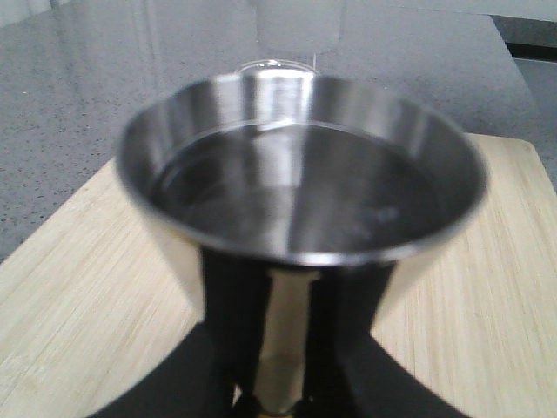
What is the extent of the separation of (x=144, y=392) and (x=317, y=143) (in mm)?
66

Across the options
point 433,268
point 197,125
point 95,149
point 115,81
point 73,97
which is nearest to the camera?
point 197,125

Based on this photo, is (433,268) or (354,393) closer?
(354,393)

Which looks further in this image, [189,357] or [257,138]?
[257,138]

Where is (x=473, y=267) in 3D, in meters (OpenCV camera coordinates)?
(0.096, 0.038, 0.213)

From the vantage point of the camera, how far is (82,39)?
52.1cm

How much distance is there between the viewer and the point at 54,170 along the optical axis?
0.300 meters

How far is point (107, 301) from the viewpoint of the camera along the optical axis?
0.190 m

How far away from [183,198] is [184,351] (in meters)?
0.034

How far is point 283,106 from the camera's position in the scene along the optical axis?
0.104 meters

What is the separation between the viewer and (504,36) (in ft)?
2.285

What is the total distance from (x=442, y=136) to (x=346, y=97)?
0.079ft

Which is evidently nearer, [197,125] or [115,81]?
[197,125]

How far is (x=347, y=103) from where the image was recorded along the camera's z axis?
10.2 centimetres

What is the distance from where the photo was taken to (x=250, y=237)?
10.3 cm

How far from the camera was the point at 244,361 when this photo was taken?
72mm

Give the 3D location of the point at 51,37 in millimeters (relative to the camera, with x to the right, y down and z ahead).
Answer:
(-274, -185, 523)

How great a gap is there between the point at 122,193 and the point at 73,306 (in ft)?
0.269

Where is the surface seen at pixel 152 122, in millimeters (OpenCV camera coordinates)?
(-25, -14, 86)

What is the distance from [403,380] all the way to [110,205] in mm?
212

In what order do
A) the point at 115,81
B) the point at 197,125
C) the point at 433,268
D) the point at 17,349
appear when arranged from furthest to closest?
the point at 115,81, the point at 433,268, the point at 17,349, the point at 197,125

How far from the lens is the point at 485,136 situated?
0.322m

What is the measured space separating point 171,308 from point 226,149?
0.112 metres
